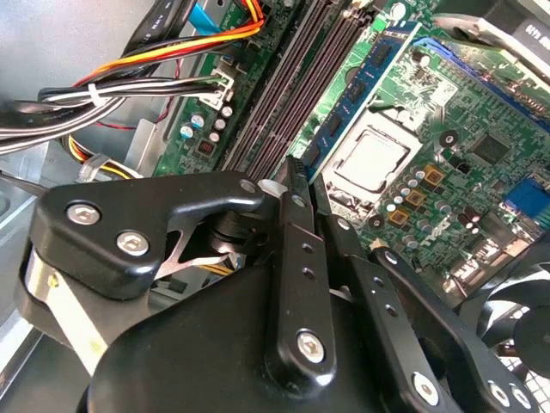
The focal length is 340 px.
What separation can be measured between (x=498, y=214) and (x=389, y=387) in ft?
0.75

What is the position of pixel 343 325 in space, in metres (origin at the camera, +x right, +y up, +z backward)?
(0.017, -0.030, -0.084)

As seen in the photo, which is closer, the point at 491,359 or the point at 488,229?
the point at 491,359

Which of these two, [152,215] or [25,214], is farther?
[25,214]

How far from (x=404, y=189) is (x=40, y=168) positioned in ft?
0.70

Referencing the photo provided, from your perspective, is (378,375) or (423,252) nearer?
(378,375)

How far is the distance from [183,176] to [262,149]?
114mm

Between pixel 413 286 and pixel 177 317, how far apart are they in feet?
0.26

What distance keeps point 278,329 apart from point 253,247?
51mm

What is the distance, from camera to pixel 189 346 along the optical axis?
63 mm

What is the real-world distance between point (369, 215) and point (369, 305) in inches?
6.58

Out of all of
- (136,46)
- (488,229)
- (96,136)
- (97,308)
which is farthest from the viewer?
(488,229)

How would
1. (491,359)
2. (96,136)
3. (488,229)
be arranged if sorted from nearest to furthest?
(491,359), (96,136), (488,229)

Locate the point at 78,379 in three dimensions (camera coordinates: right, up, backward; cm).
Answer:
(-12.1, -10.9, -20.8)

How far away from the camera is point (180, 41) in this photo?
141 mm

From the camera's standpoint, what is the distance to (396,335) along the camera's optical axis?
0.08 m

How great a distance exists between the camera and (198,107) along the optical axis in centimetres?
20.3

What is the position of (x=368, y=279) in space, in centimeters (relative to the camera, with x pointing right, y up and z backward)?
(2.7, -2.1, -9.6)

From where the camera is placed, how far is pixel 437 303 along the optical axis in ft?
0.35

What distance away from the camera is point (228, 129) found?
205 mm

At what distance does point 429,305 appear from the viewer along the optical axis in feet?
0.34

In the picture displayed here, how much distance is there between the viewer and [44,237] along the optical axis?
6.9 centimetres

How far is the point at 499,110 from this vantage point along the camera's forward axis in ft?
0.68
